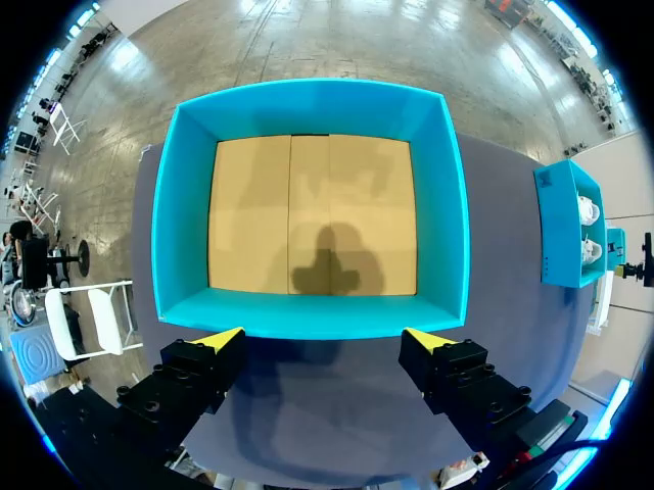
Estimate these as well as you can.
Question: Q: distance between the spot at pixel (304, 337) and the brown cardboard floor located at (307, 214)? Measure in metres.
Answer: Approximately 0.196m.

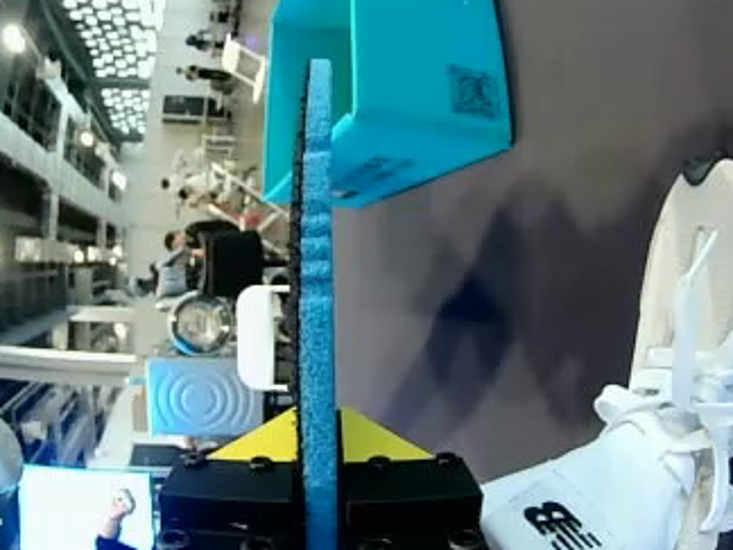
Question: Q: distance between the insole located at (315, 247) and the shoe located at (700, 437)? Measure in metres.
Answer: Approximately 0.148m.

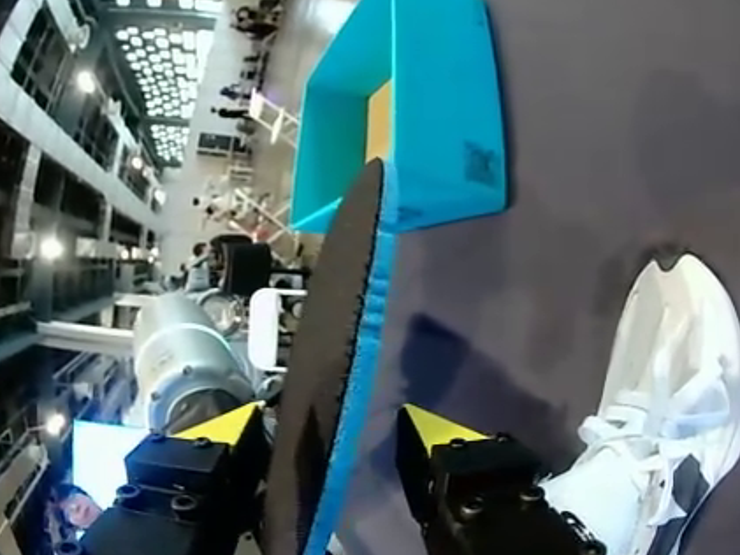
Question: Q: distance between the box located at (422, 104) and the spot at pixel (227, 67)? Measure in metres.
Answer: Approximately 7.343m.

